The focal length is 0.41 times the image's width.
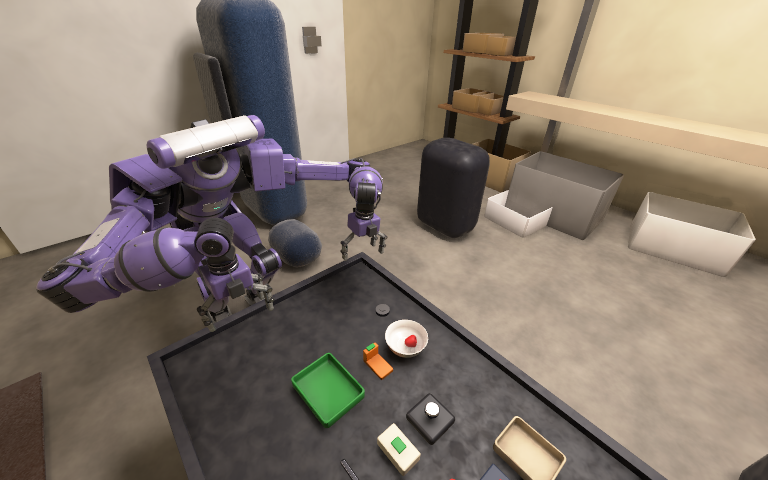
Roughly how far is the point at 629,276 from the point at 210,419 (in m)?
2.271

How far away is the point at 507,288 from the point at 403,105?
251.7 centimetres

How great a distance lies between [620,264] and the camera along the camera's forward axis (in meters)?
2.111

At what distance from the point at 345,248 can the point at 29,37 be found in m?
2.061

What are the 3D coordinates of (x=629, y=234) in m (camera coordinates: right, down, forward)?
(1.763, -0.039, 2.385)

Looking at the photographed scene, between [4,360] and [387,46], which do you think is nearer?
[4,360]

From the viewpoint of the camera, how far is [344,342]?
1.117m

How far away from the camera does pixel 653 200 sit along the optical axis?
2353mm

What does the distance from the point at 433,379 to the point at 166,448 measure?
99.6cm

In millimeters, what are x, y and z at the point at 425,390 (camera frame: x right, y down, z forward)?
(123, 445, 982)

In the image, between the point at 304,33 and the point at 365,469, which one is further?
the point at 304,33

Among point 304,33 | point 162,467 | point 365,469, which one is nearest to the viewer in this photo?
point 365,469

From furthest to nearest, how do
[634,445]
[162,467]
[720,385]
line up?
[720,385]
[634,445]
[162,467]

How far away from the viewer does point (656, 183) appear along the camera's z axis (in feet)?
8.161

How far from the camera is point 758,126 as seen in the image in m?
2.008

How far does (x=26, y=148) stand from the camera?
186.5 centimetres

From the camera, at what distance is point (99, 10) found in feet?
5.959

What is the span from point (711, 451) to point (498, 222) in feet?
5.179

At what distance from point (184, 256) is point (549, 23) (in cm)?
313.1

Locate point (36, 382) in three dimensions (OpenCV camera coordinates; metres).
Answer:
(-1.429, 0.586, 1.366)

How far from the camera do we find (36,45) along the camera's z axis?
1725 mm

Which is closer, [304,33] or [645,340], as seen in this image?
[645,340]

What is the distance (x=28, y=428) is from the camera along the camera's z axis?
121.9 centimetres
